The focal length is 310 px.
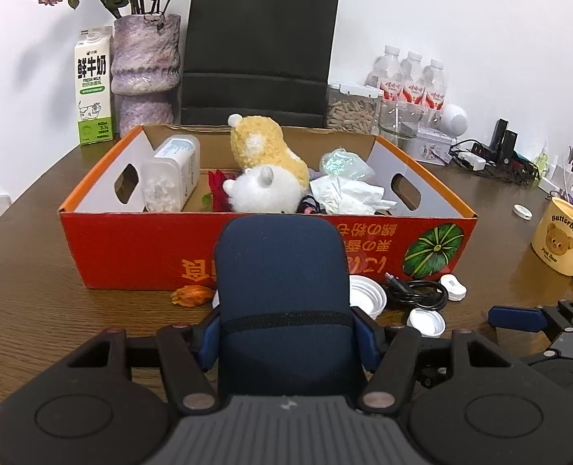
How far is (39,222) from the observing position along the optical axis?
0.895 feet

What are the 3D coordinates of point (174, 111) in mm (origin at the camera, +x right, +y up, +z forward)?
(-219, 237, 542)

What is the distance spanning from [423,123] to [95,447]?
731 mm

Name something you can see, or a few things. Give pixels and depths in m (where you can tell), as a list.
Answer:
- red cardboard box [128,249]: 0.188 m
- black paper bag [260,43]: 0.448 m
- plastic jar [169,175]: 0.279 m
- navy zip case [280,265]: 0.131 m
- yellow bear mug [568,240]
- milk carton [94,88]: 0.447 m

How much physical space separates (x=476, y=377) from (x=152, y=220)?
0.596ft

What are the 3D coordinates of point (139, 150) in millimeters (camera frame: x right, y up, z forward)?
(-174, 97, 326)

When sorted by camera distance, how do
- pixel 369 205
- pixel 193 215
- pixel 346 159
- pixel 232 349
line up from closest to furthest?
1. pixel 232 349
2. pixel 193 215
3. pixel 369 205
4. pixel 346 159

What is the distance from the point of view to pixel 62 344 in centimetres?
16.1

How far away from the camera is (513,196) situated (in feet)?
1.68

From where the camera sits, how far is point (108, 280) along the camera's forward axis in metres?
0.20

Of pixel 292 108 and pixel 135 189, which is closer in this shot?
pixel 135 189

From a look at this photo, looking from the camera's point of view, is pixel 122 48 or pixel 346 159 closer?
pixel 346 159

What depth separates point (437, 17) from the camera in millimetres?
519

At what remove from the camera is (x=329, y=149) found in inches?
16.08

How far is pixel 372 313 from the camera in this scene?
0.684ft

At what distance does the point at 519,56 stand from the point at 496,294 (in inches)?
30.74

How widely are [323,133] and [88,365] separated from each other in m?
0.38

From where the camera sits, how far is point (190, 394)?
0.06m
